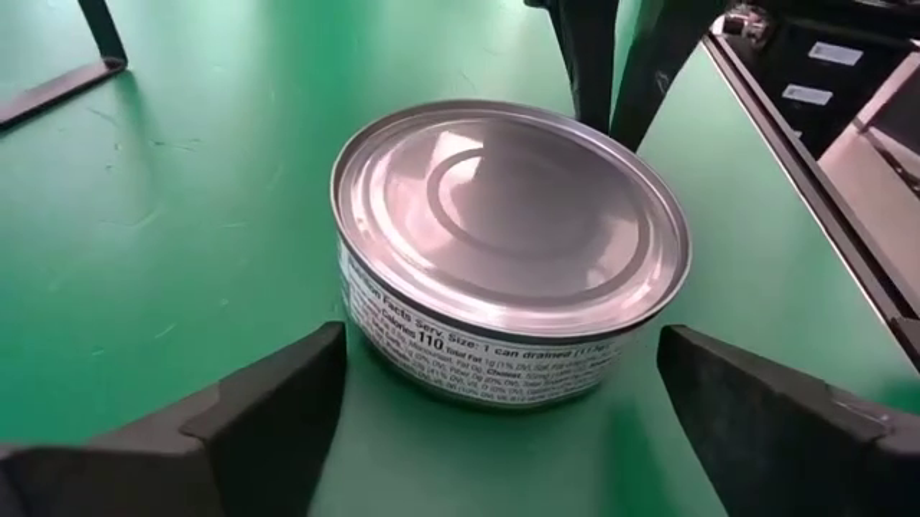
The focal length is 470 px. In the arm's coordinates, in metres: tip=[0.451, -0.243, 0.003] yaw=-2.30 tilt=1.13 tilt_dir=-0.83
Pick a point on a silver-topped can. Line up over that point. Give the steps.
Silver-topped can: at (515, 236)
Where the gripper would land: (507, 344)
Error right in the picture ~ -0.004 m
Error up in the picture ~ 0.013 m
Picture right, in the arm's axes = (cos(yaw), sin(yaw)) = (cos(-2.30), sin(-2.30)) = (-0.666, -0.746)
Picture up, in the arm's axes = (-sin(yaw), cos(yaw)) = (0.746, -0.666)
Move = error right * picture right + error up * picture up = -0.004 * (-0.666, -0.746) + 0.013 * (0.746, -0.666) = (0.012, -0.006) m
Target = tip + move = (0.451, -0.243) + (0.012, -0.006) = (0.463, -0.249) m
Length of the move = sqrt(0.012**2 + (-0.006)**2) = 0.013 m
Lined up before the move (within 0.02 m)? 0.013 < 0.02, so yes
